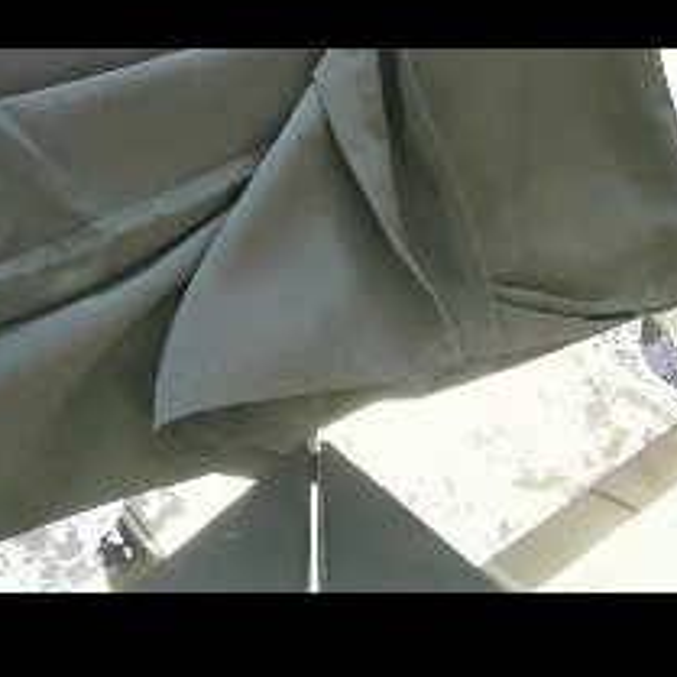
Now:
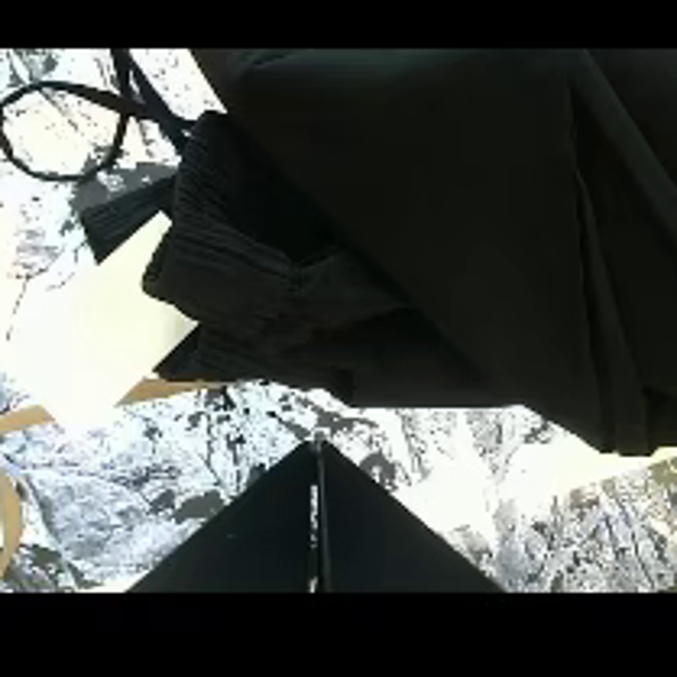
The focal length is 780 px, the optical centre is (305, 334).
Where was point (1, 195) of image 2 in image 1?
out of view
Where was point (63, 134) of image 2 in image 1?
out of view
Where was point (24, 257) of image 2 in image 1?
out of view
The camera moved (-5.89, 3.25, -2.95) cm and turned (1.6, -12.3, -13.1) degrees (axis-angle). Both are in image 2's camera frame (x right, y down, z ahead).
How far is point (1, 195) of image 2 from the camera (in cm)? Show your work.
Match in image 1: out of view, so can't triangulate
Depth ≈ 39.8 cm
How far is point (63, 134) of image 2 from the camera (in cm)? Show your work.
Match in image 1: out of view, so can't triangulate
Depth ≈ 39.2 cm
